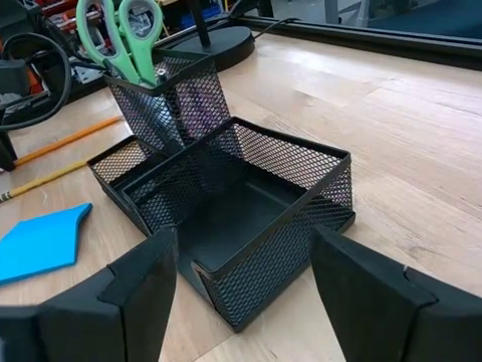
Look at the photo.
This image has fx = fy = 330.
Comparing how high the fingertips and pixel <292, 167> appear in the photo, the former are lower.
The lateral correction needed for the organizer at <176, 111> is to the left.
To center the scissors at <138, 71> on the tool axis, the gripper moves 3.0 inches left and 1.9 inches up.
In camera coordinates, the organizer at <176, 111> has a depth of 9.0 inches.
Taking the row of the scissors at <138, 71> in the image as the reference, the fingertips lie below it.
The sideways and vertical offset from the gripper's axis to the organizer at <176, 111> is 1.4 inches left and 0.9 inches up.
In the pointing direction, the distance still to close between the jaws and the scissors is 8.0 inches.
